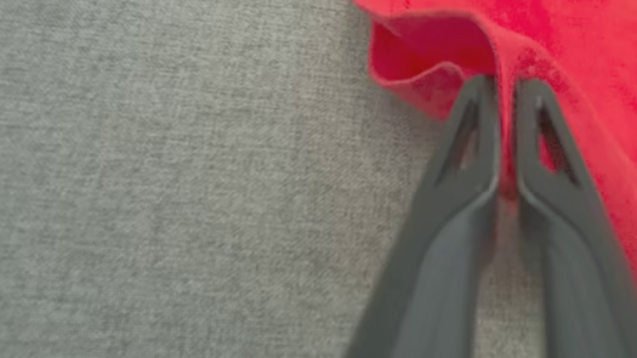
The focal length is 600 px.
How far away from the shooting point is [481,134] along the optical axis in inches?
3.45

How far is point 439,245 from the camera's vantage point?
0.071m

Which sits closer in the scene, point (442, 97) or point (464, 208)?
point (464, 208)

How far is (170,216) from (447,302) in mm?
88

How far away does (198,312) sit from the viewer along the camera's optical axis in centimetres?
13.7

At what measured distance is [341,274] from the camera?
0.138 metres

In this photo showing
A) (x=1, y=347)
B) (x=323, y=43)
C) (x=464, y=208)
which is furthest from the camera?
(x=323, y=43)

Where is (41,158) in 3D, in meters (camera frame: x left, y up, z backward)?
(0.058, 0.006, -0.147)

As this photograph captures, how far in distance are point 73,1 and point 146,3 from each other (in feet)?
0.054

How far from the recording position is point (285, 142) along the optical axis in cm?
14.8

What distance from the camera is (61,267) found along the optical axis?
14.0 cm

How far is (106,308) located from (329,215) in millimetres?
46

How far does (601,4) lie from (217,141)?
0.117 m

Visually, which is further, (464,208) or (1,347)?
(1,347)

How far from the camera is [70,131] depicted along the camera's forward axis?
0.149m

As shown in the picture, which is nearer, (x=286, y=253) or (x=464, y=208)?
(x=464, y=208)

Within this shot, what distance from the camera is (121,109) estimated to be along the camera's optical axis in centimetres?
15.1

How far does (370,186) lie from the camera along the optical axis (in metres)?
0.144

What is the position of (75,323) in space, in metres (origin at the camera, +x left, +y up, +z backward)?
(0.045, -0.027, -0.137)

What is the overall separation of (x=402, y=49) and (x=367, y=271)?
5.5 cm

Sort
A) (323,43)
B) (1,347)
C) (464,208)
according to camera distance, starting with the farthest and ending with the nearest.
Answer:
(323,43) > (1,347) > (464,208)

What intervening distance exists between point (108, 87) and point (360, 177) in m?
0.062

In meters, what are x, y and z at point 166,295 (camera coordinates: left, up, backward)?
(0.029, -0.023, -0.138)
